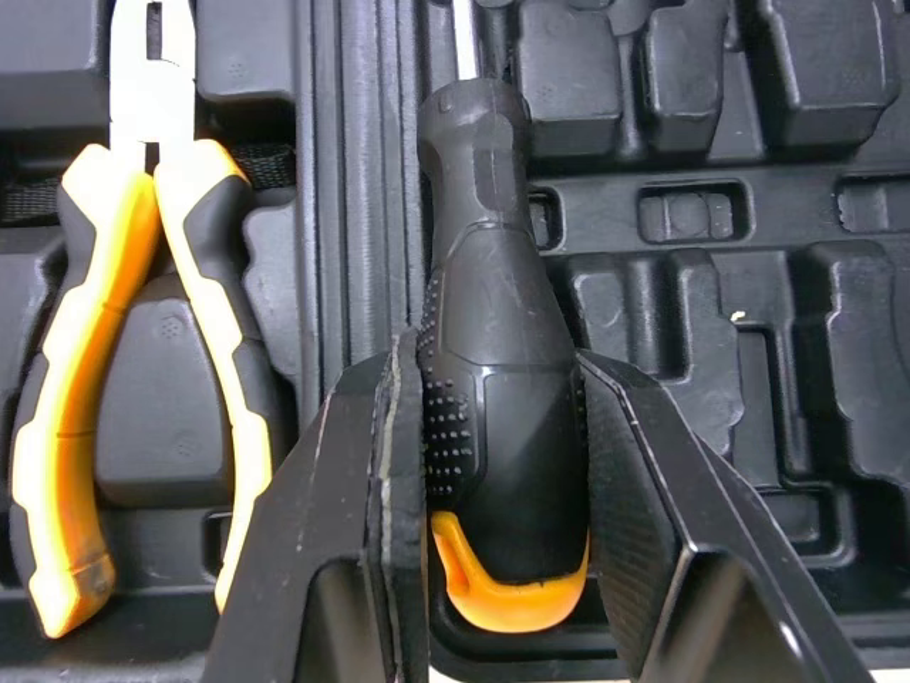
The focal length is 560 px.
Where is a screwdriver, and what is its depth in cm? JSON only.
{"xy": [504, 397], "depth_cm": 7.7}
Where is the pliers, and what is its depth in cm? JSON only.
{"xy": [115, 207], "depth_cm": 11.2}
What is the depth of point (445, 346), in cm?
8.2
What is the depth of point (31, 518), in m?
0.108
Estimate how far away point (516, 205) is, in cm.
9.0
